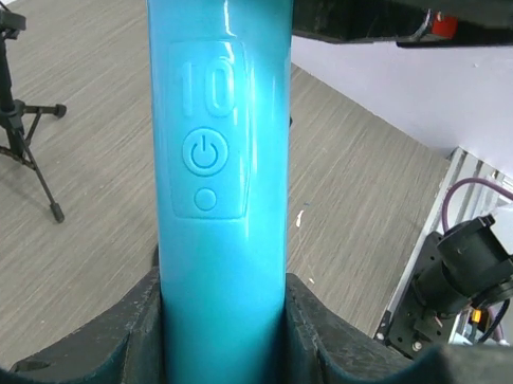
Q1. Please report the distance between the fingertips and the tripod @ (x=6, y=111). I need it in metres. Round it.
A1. Around 0.42 m to the tripod @ (x=6, y=111).

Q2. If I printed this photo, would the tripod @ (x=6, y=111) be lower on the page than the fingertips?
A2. No.

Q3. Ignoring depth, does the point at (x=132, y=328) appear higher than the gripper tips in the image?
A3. No.

